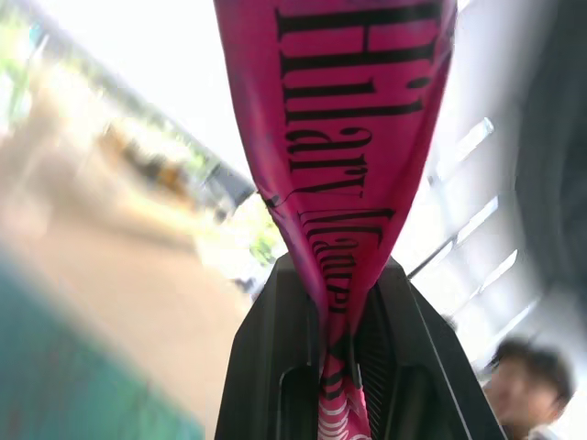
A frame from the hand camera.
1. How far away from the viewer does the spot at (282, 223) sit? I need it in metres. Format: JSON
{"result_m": 0.061}
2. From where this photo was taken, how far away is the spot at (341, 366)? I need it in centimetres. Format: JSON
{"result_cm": 7.5}
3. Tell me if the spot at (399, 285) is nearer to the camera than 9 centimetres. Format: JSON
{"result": true}
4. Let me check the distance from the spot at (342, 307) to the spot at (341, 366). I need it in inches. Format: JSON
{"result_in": 0.6}
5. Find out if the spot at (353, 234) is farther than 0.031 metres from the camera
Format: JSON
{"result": true}
